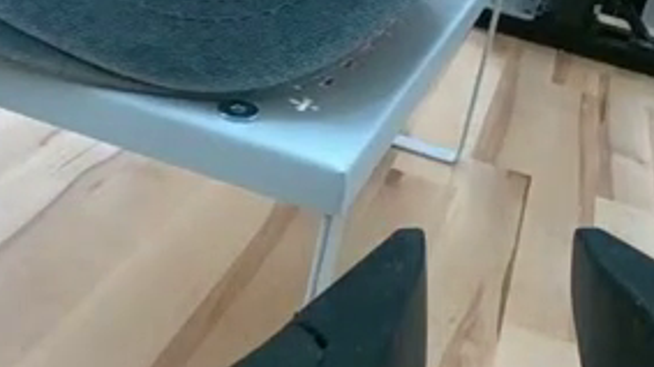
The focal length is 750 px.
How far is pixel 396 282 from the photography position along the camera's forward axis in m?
0.084

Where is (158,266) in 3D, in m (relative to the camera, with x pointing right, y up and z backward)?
(-0.077, -0.038, -0.366)

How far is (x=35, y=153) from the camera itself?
1.397 feet

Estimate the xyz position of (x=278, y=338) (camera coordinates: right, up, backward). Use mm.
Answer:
(-4, -15, -73)

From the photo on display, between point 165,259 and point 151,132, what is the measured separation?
0.203 metres

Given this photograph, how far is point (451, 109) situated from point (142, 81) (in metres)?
0.385

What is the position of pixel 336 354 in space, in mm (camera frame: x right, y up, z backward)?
(1, -15, -69)

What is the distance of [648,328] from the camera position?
0.074 meters

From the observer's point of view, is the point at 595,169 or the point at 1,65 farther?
the point at 595,169

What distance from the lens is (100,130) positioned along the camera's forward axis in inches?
7.10

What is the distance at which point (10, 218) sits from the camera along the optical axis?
38.1 cm

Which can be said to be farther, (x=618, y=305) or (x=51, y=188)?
(x=51, y=188)

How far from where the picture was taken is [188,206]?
0.405 metres

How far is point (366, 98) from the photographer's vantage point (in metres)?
0.191

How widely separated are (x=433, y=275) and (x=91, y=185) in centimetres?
18.3

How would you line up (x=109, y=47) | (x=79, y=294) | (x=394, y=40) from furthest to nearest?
(x=79, y=294) → (x=394, y=40) → (x=109, y=47)

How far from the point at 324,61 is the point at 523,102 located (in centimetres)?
42.1

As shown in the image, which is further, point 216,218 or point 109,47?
point 216,218

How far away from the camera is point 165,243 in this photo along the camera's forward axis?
1.243 feet

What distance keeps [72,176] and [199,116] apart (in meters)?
0.262

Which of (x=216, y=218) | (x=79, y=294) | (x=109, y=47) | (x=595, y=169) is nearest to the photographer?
(x=109, y=47)

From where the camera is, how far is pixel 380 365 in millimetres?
69

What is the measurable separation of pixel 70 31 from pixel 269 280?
217mm
